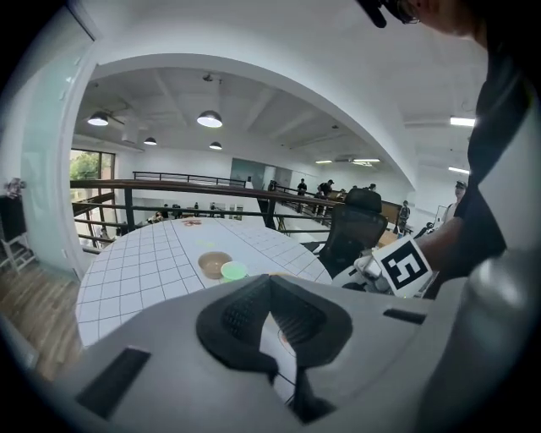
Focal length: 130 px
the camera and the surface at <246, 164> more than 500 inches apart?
No
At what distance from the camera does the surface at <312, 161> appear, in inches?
Approx. 257.1 inches
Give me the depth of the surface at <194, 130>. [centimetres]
Approx. 440.4 centimetres
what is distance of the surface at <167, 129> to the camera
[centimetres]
Approx. 389.1 centimetres
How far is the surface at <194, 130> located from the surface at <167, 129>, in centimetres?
Approx. 120.2 centimetres
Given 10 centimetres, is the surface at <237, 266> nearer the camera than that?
No
